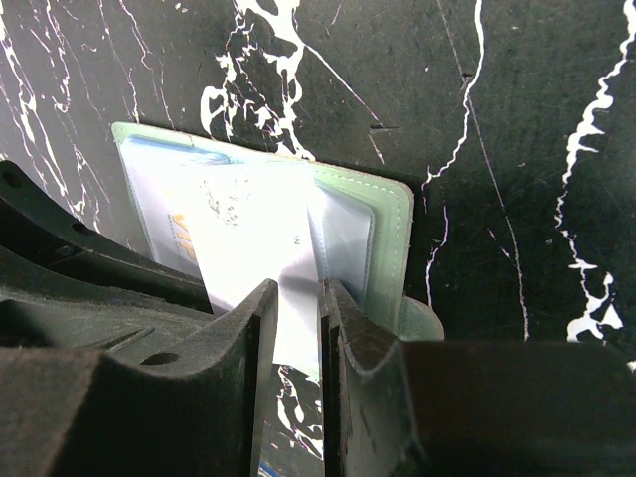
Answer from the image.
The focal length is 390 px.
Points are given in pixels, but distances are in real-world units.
what is distance between the spot at 534,282 and the spot at 75,64
Tell me briefly.
It's about 23.2 centimetres.
Let me know the depth of the spot at 264,212. Tell me briefly.
About 14.5 centimetres.
Tell me the distance between the camera and the spot at 297,323. Tell me briefly.
I'd say 16.5 centimetres.
How distant is the spot at 264,212 from the spot at 509,296? Tell me briefly.
Roughly 8.6 centimetres in a straight line.
Tell me how far into the scene the spot at 509,296 sits, measured from the camera. Tell me briefly.
It's roughly 11.2 centimetres from the lens.
